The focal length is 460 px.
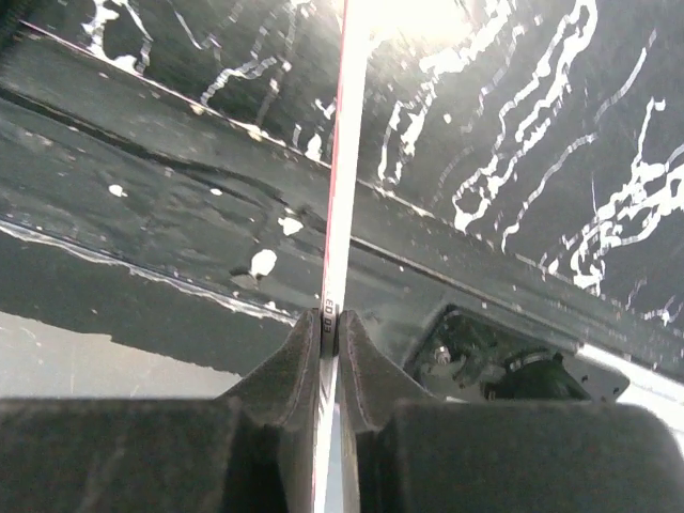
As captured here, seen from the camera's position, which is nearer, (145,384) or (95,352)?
(95,352)

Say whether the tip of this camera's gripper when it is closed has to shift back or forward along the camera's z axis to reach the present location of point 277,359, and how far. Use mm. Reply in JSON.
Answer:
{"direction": "back", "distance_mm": 48}

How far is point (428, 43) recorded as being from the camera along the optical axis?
237 millimetres

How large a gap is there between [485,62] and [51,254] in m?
0.258

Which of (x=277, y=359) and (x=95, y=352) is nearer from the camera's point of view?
(x=277, y=359)

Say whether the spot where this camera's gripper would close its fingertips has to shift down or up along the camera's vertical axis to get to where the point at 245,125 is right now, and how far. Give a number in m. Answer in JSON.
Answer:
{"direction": "up", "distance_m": 0.089}

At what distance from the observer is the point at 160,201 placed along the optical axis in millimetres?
252

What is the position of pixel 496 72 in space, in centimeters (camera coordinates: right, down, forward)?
(8.4, -10.0, 25.2)

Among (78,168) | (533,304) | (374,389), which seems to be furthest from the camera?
(533,304)

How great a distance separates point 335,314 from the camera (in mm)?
137

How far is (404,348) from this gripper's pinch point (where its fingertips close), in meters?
0.199

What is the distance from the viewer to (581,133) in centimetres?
28.1

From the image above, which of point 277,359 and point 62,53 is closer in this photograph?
point 277,359

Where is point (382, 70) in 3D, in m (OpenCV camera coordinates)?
(0.021, -0.096, 0.239)

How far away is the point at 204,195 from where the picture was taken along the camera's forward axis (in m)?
0.255

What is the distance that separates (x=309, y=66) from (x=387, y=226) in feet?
0.341

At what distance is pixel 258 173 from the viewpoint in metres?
0.255

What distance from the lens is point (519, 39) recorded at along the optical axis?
24.6 cm

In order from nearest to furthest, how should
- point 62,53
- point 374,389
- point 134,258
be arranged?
point 374,389
point 62,53
point 134,258

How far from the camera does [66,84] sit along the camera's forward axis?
0.708 feet

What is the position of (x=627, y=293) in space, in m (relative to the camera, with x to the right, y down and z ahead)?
(0.222, 0.029, 0.358)

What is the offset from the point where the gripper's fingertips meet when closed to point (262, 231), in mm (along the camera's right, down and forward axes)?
(-43, -36, 123)

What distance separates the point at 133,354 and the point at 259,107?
0.576 ft

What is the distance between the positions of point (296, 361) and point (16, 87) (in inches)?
8.20

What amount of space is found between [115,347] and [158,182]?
0.377ft

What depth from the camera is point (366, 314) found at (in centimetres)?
31.6

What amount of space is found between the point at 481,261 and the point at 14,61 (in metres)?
0.282
